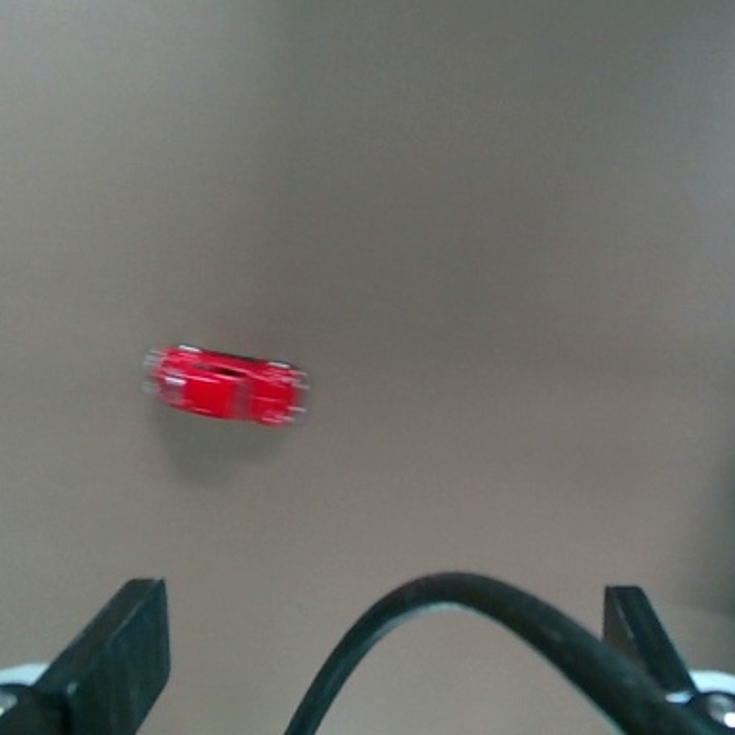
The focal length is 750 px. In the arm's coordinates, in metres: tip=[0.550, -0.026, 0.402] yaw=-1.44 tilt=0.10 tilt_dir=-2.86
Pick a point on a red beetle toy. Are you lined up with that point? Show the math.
Red beetle toy: at (202, 382)
Where the gripper would land: (391, 599)
Error right in the image: about -0.146 m
Error up in the image: about -0.049 m, after correcting for the viewing angle (in raw pixels, the point is above the landing spot)
Image right, in the arm's axes = (cos(yaw), sin(yaw)) = (cos(-1.44), sin(-1.44)) = (0.130, -0.991)
Image up, in the arm's axes = (-sin(yaw), cos(yaw)) = (0.991, 0.130)
Move = error right * image right + error up * image up = -0.146 * (0.130, -0.991) + (-0.049) * (0.991, 0.130) = (-0.068, 0.138) m
Goal = tip + move = (0.550, -0.026) + (-0.068, 0.138) = (0.482, 0.112) m
Distance to move = sqrt((-0.068)^2 + 0.138^2) = 0.154 m
Lined up (within 0.02 m)? 0.154 >= 0.02, so no
